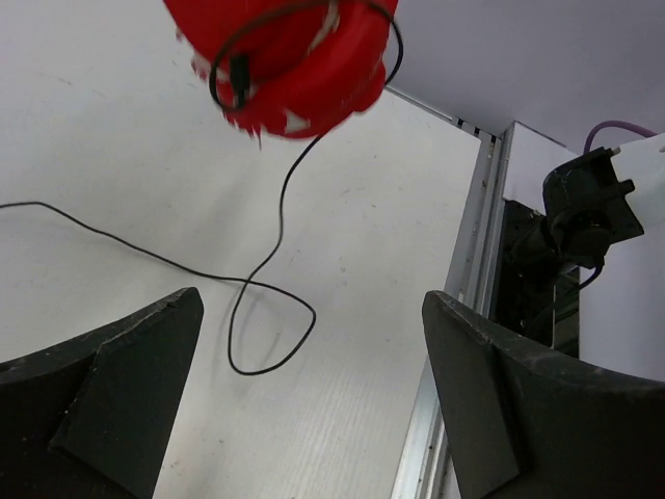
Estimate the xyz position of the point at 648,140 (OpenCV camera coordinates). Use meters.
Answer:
(0.281, -0.097, 0.349)

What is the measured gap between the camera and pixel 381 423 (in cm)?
33.7

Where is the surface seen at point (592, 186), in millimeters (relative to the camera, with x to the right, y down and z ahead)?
(242, -60, 365)

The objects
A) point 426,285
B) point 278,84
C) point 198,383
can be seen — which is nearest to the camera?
point 278,84

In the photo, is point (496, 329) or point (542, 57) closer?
point (496, 329)

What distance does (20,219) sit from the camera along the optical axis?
0.341 meters

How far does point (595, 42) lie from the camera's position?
53.7 cm

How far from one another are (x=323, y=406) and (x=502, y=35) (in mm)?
548

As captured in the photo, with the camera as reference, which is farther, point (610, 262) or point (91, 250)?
point (610, 262)

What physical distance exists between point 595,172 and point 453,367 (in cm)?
35.1

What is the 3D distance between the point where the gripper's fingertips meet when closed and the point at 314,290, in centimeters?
23.8

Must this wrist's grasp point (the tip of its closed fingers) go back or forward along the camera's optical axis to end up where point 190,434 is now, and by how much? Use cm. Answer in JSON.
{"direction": "forward", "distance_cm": 14.3}

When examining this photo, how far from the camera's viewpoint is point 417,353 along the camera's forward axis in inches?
15.05

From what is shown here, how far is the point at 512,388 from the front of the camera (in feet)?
0.253

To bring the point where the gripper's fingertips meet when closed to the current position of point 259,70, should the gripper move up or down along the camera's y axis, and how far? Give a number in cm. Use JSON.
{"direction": "up", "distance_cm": 9.4}

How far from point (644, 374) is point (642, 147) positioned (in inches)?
10.31

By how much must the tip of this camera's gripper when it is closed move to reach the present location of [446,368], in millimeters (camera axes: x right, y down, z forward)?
(41, 17, -29)

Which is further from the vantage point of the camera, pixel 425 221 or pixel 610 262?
pixel 610 262

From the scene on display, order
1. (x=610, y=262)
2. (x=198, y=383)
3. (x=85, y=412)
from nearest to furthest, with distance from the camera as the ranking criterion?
1. (x=85, y=412)
2. (x=198, y=383)
3. (x=610, y=262)

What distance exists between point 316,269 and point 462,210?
22.5 centimetres

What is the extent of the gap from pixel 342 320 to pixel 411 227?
0.155 meters

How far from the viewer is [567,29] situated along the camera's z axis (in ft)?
1.761

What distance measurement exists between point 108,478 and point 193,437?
22.4cm

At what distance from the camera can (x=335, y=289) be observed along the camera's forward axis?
394mm

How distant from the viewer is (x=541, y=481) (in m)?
0.071

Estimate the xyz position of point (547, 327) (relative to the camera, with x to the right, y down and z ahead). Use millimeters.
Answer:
(242, 81, 441)

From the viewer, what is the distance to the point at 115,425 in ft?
0.303
